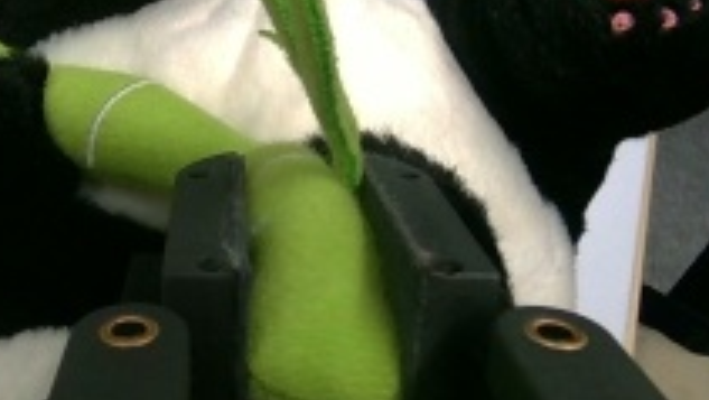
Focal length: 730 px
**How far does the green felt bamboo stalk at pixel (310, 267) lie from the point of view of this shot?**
0.089 m.

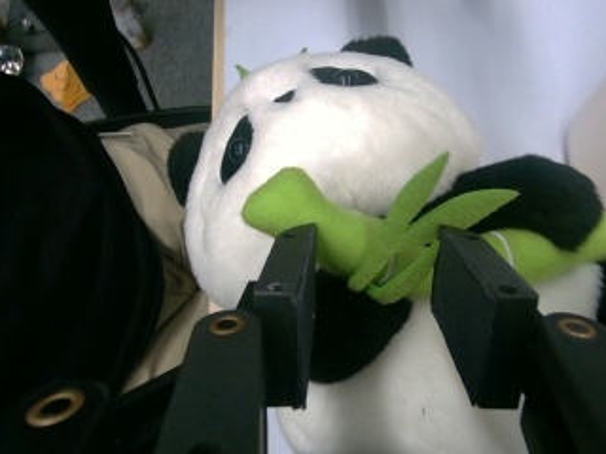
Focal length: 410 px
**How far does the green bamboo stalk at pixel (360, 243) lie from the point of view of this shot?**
0.103 m.

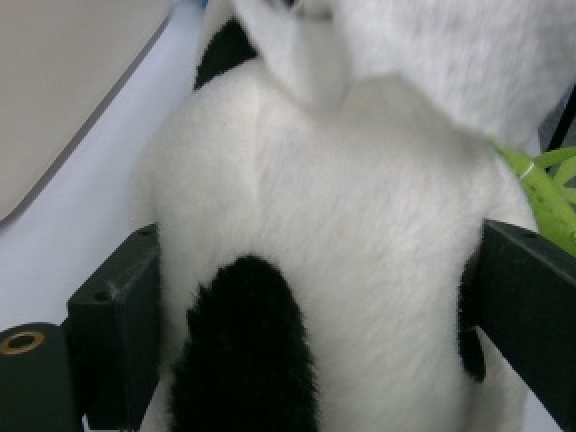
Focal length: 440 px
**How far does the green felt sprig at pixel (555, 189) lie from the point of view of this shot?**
0.144 m.

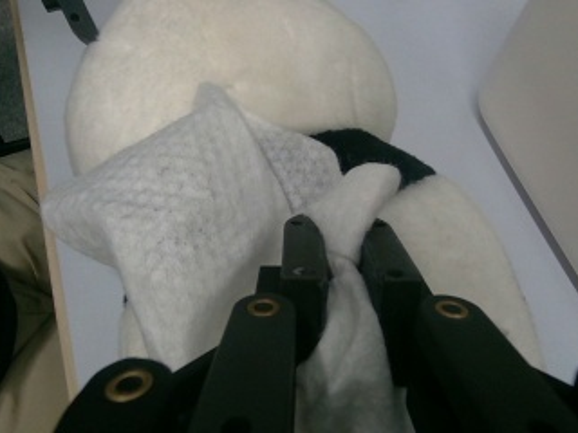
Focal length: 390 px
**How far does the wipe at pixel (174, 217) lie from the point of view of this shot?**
0.108 m.

